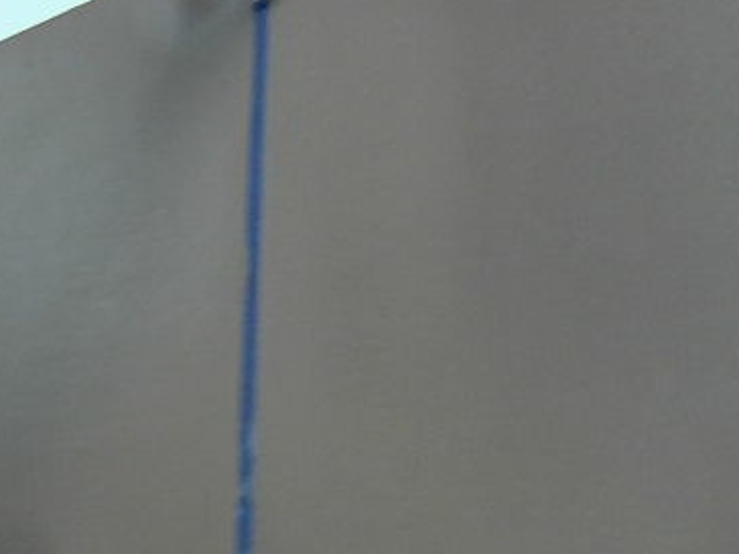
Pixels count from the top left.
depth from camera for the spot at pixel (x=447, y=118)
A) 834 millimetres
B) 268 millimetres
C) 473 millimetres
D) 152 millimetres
C
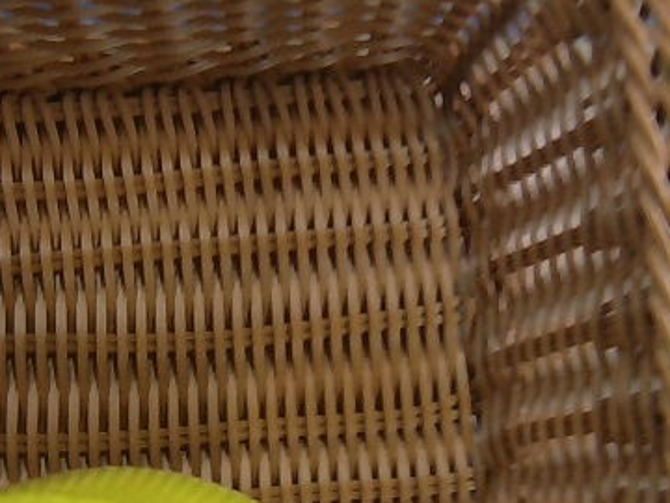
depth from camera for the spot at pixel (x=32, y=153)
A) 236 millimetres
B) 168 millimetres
A
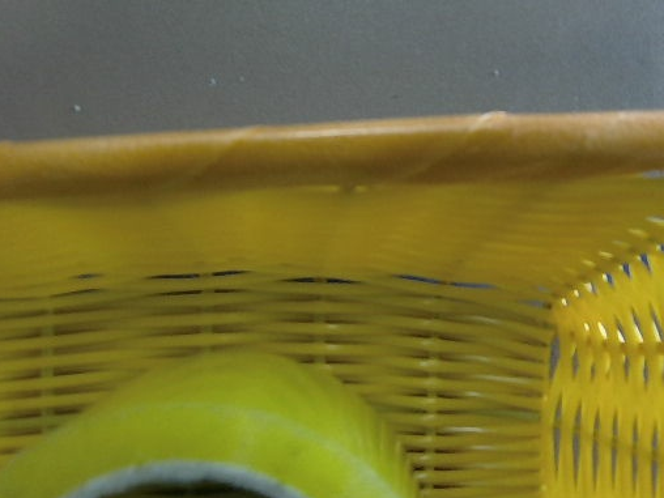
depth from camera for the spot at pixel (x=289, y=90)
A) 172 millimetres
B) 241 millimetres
A
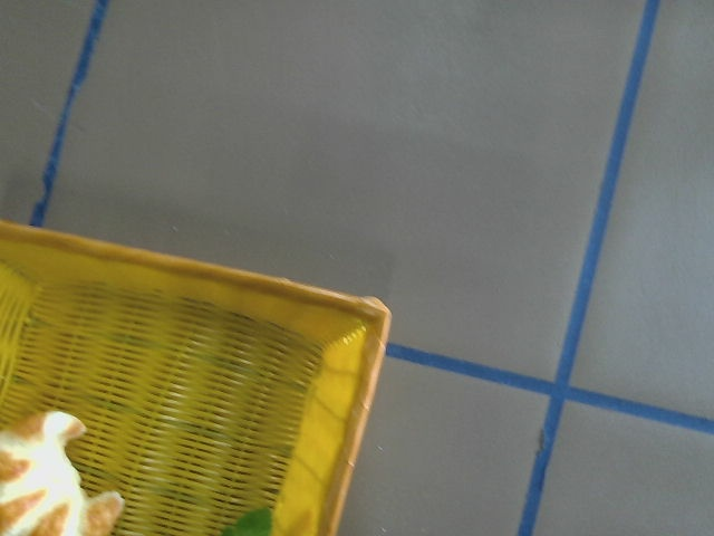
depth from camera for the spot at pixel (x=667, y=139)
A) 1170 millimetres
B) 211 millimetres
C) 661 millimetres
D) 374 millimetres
D
